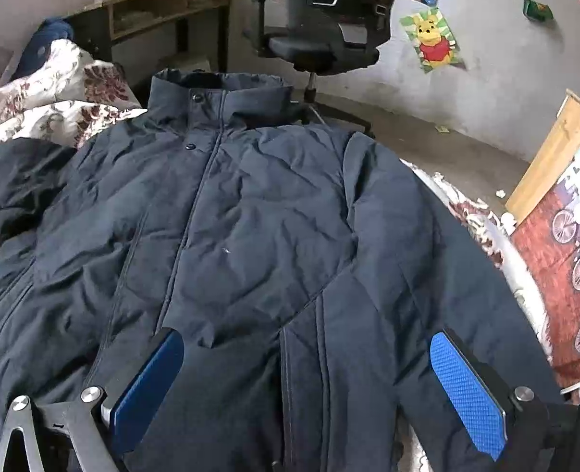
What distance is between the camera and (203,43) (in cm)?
156.6

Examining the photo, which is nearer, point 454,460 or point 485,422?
point 485,422

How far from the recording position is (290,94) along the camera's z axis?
439 mm

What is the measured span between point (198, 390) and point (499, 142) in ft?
7.209

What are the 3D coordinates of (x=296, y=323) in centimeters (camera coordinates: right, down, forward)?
(0.6, 8.1, 26.5)

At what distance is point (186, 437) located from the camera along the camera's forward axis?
167 mm

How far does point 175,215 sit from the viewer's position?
32.1 centimetres

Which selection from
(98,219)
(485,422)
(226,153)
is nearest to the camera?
(485,422)

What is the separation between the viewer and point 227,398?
0.635 feet

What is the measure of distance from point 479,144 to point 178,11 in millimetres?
1911

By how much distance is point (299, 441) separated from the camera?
0.619 ft

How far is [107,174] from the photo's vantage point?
0.375 meters

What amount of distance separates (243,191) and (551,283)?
3.009 feet

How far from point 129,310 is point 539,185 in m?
1.437

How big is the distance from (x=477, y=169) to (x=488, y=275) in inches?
58.12

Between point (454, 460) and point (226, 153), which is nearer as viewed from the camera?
point (454, 460)

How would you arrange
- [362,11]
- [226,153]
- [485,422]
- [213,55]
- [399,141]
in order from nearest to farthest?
1. [485,422]
2. [226,153]
3. [362,11]
4. [399,141]
5. [213,55]

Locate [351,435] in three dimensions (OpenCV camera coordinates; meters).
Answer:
(0.048, 0.162, 0.198)

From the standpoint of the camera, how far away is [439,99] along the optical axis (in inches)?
60.73

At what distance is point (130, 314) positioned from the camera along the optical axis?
250mm

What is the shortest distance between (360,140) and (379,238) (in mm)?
208

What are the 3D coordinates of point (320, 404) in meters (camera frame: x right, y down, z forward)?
(0.024, 0.139, 0.214)

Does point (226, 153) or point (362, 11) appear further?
point (362, 11)
